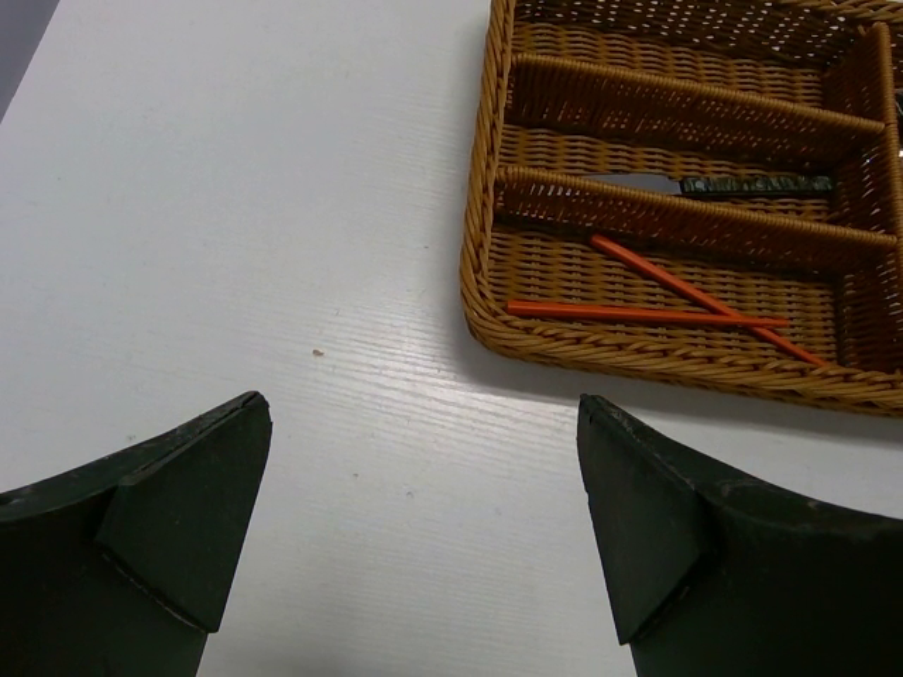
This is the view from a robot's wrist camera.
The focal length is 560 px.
* **lateral gap from the fingertips to the tray at (483, 282):** right: 2.8 centimeters
* **forward gap from the jaw tips along the gripper's axis to the tray at (483, 282):** 13.7 centimeters
